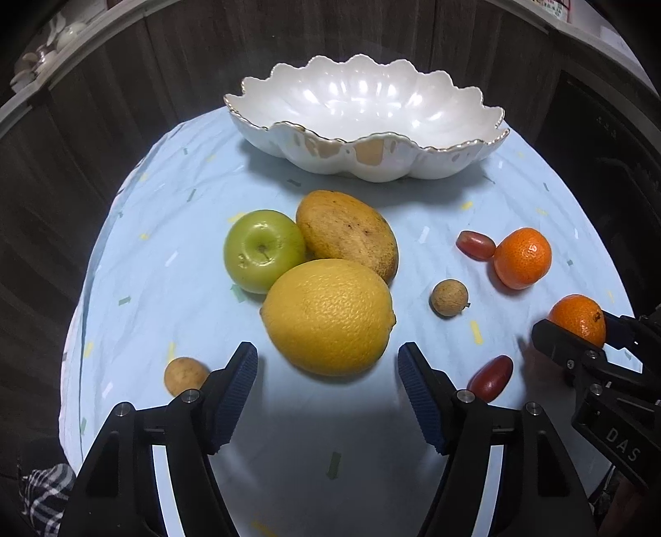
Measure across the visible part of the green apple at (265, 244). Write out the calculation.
True span ~ 4.4 cm
Endpoints: (229, 275), (293, 221)
Span in pixels = sqrt((293 - 229)**2 + (275 - 221)**2) = 84 px
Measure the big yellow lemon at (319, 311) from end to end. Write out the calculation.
True span ~ 5.6 cm
Endpoints: (269, 290), (388, 340)
Span in pixels = sqrt((388 - 269)**2 + (340 - 290)**2) = 129 px
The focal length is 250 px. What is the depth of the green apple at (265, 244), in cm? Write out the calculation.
Depth = focal length * true span / span in pixels = 250 * 4.4 / 84 = 13.1 cm
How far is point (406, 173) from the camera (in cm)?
16.3
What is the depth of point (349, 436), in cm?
11.0
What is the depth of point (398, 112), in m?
0.267
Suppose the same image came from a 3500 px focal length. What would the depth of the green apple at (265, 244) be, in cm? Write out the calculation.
Depth = focal length * true span / span in pixels = 3500 * 4.4 / 84 = 183.3 cm
